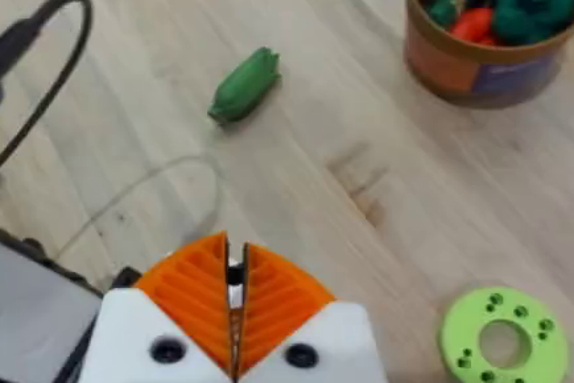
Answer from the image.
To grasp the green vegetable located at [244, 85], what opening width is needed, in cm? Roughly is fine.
4 cm
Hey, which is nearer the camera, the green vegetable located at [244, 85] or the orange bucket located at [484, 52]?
the orange bucket
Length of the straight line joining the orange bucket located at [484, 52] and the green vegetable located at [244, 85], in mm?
209 mm
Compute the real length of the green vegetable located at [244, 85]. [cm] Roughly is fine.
9 cm
